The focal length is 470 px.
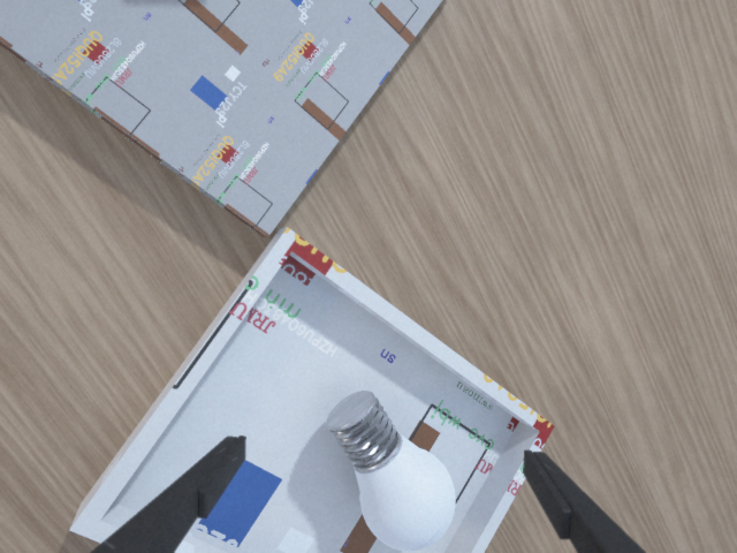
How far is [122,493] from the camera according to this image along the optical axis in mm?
198

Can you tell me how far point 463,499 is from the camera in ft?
0.853

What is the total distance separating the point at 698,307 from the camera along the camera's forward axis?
12.75 inches

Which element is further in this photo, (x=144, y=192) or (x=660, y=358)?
(x=660, y=358)

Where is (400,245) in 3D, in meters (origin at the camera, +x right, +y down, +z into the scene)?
(0.016, -0.016, 0.241)

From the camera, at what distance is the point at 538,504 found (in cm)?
28.3

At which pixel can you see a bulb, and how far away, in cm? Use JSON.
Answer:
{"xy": [393, 476], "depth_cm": 20.2}

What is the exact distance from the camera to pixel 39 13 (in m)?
0.168

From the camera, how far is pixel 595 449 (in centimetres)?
29.7

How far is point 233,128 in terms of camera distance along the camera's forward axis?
194 mm

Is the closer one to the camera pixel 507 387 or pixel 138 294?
pixel 138 294

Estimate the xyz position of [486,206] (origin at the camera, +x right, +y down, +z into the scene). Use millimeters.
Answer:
(65, -39, 258)

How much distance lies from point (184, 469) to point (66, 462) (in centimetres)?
4.7

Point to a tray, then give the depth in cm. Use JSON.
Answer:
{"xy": [290, 406], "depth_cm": 22.2}

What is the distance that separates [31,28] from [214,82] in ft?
0.208

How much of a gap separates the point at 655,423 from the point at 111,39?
37.5 centimetres

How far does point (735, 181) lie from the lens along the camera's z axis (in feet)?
1.082

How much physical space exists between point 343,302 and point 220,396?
2.80 inches

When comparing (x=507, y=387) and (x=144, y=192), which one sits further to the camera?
(x=507, y=387)
